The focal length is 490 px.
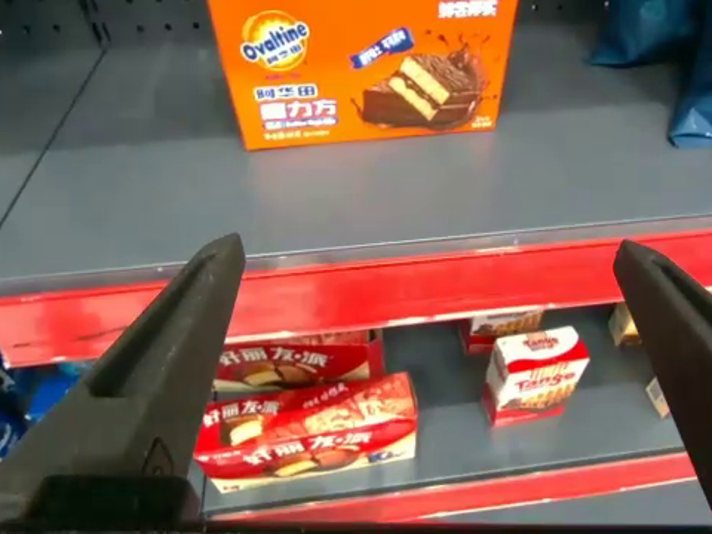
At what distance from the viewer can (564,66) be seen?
40.4cm

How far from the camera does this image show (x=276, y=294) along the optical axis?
270mm

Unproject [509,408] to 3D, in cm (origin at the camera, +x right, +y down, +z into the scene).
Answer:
(18.4, 16.9, 56.9)

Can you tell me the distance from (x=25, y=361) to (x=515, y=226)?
27.8 cm

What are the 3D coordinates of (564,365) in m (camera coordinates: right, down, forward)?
(0.230, 0.109, 0.521)

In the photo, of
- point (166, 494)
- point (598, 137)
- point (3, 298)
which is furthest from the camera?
point (598, 137)

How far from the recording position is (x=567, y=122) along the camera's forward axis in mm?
347

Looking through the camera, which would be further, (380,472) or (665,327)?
(380,472)

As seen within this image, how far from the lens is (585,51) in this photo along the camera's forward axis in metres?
0.421

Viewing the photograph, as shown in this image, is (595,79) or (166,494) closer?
(166,494)

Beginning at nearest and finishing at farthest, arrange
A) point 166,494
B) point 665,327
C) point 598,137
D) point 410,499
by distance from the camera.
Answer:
point 166,494, point 665,327, point 598,137, point 410,499

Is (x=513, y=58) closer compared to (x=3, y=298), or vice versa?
(x=3, y=298)

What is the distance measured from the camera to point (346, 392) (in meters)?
0.534

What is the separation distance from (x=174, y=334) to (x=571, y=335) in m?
0.527

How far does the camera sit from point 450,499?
57.0cm

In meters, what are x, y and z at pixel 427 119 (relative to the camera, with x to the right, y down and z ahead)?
(0.050, -0.102, 0.333)

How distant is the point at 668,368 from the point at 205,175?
287 mm

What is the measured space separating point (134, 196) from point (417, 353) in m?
0.447

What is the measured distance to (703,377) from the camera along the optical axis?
8.3cm

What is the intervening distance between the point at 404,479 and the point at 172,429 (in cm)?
53.7

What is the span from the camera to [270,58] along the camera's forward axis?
290mm

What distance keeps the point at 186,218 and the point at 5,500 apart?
0.242 m

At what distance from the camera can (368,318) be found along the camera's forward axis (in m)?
0.279
